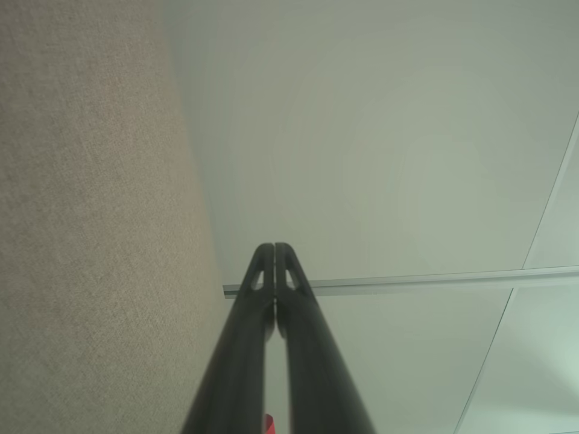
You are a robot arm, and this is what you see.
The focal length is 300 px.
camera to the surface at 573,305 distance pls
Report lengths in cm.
~94.9 cm
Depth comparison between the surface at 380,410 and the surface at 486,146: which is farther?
The surface at 380,410
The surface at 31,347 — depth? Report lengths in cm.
~14.6 cm
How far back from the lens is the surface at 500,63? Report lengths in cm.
~67.2 cm
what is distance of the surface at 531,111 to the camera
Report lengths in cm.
~71.6 cm
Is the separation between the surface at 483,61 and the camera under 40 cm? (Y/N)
N
